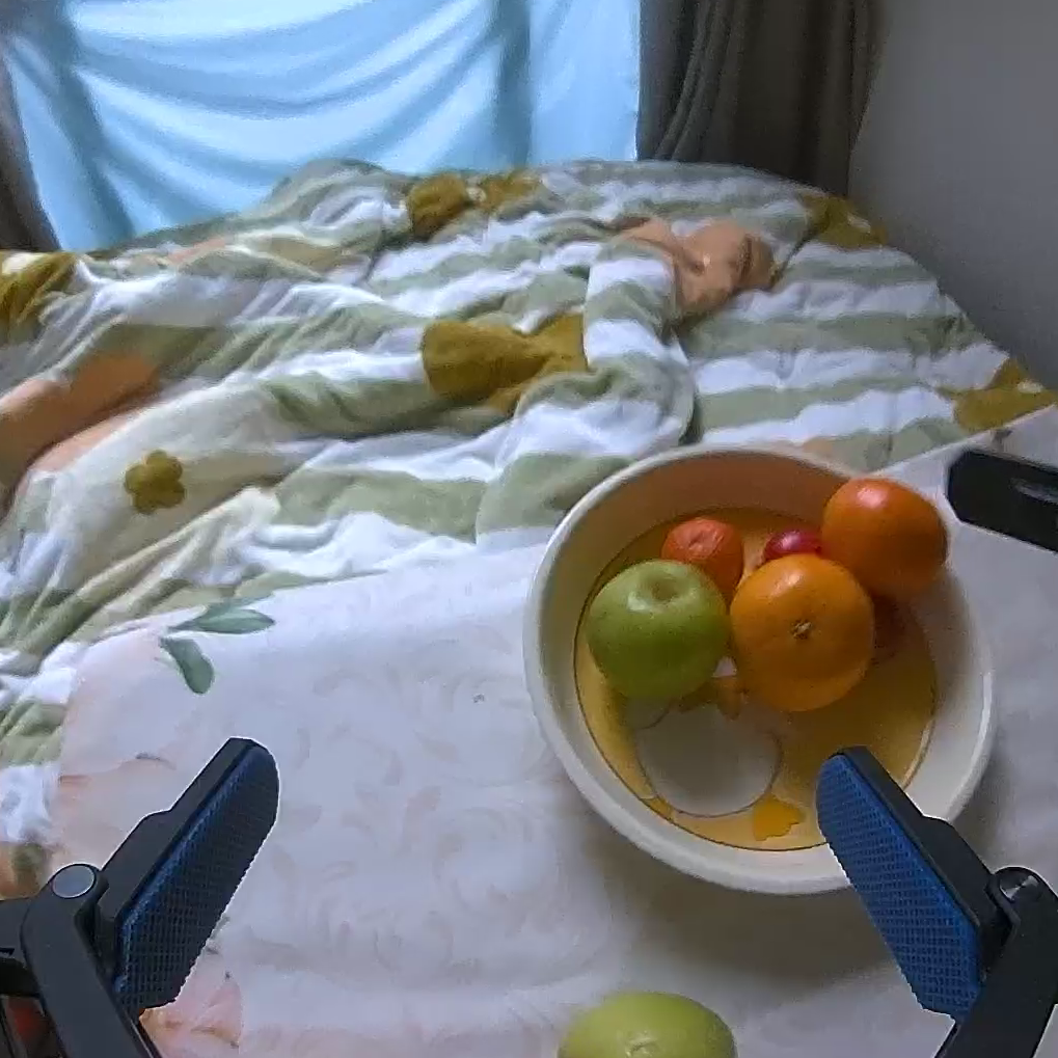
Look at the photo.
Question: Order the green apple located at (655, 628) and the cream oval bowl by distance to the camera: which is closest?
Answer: the green apple

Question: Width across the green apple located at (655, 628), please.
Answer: 51 mm

